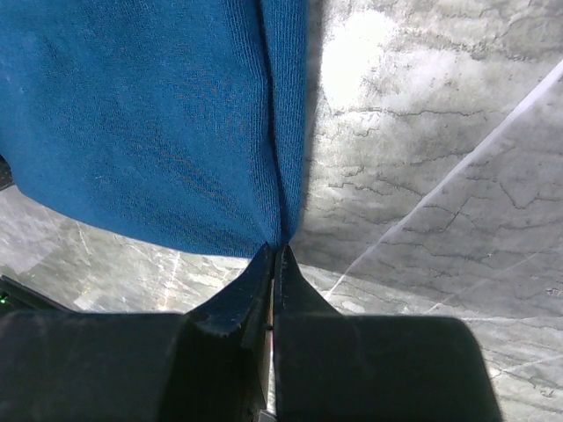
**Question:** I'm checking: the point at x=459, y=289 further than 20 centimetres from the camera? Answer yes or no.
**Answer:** no

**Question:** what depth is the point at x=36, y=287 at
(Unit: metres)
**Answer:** Around 0.392 metres.

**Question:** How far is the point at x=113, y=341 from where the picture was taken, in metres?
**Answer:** It's roughly 0.032 metres from the lens.

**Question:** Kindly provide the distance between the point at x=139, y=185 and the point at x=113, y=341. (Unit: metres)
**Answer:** Roughly 0.135 metres.

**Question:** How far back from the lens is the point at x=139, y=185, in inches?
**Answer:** I'd say 6.1 inches.

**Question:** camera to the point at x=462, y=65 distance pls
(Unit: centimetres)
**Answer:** Close to 7.9 centimetres.

